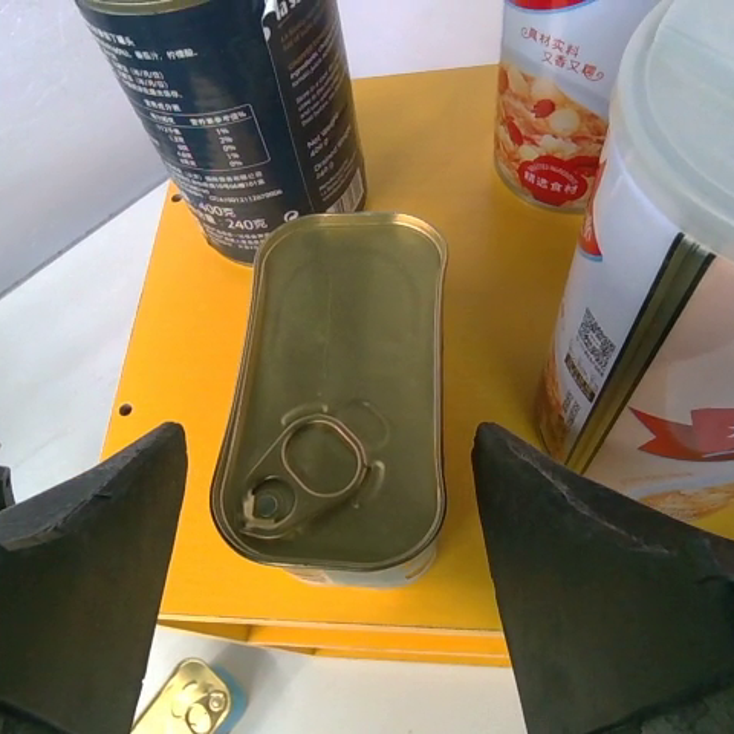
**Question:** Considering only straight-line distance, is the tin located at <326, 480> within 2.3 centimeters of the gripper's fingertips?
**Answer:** Yes

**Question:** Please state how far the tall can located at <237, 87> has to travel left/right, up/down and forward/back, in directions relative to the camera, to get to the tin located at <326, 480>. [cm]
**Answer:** right: 2.5, down: 10.5 and back: 2.1

